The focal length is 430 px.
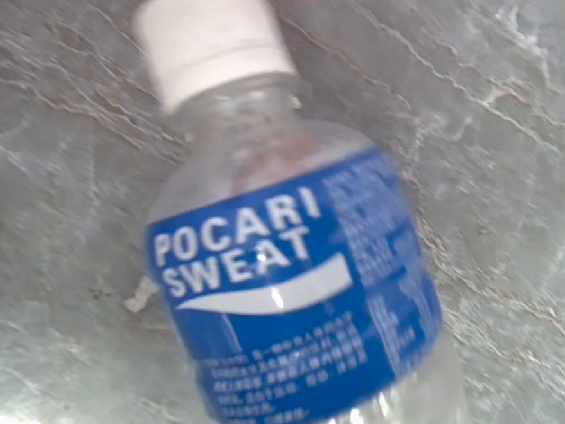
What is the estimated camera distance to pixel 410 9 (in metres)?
0.156

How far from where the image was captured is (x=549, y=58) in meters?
0.165

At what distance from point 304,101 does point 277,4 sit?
30mm

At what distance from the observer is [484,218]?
0.159m

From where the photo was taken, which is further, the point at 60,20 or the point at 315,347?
the point at 60,20

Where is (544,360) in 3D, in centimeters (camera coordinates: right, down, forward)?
(11.1, 5.9, 16.1)

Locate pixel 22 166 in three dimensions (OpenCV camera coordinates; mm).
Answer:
(-68, -11, 137)

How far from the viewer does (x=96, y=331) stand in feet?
0.452

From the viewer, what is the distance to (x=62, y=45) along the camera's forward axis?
139 mm

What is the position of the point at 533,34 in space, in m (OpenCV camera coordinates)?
(0.102, -0.068, 0.164)

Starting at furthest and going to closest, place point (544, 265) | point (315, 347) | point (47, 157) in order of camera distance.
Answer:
point (544, 265)
point (47, 157)
point (315, 347)

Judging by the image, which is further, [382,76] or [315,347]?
[382,76]

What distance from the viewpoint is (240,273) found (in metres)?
0.086

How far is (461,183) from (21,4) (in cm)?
14.4

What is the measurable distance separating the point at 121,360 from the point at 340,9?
0.126m

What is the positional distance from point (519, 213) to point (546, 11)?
0.258 ft

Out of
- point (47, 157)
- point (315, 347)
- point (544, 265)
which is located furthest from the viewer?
point (544, 265)

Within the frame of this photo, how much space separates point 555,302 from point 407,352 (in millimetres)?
114

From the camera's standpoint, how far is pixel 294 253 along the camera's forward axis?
0.085 metres

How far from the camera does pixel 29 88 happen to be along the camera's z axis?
5.42 inches

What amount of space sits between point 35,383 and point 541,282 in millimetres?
178

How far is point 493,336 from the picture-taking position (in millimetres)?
158

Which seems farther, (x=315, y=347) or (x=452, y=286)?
(x=452, y=286)
